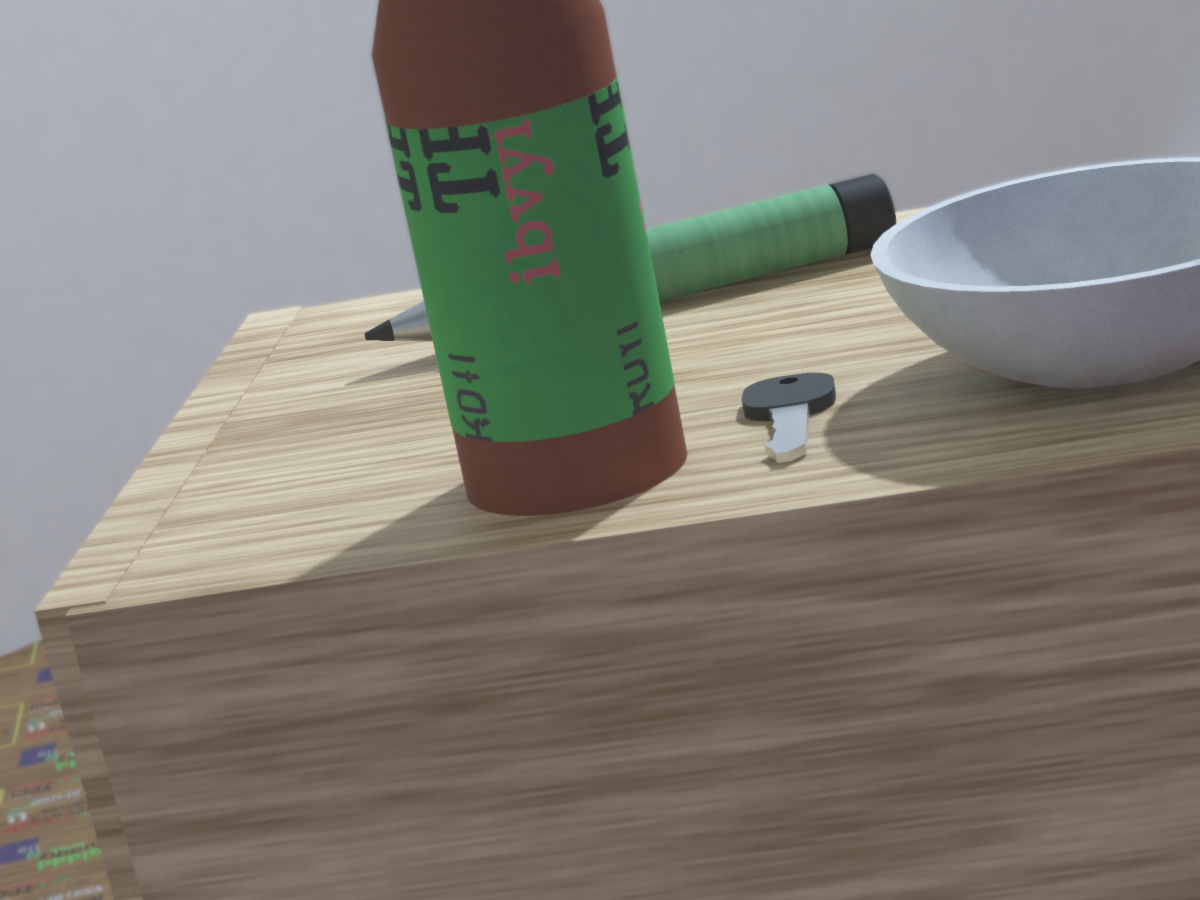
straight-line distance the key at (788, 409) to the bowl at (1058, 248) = 7.4 cm.
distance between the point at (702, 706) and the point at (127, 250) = 358.1 cm.
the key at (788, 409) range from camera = 51.9 cm.
